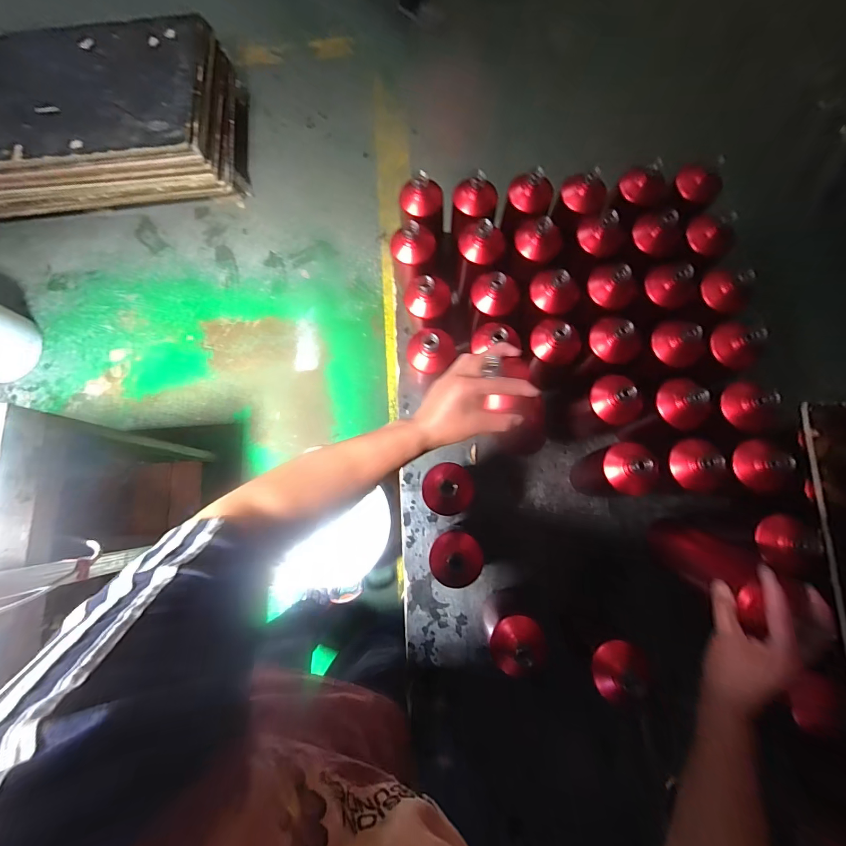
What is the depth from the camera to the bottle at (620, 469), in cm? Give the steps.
Edge pixels: (569, 473), (660, 472)
Physical span across the line of sight ≈ 15.3 cm
Apparent span = sqrt((660 - 569)^2 + (473 - 472)^2) = 91 px
Focal length ≈ 380 px
Distance from the camera = focal length * physical span / apparent span = 380 * 15.3 / 91 = 63.9 cm
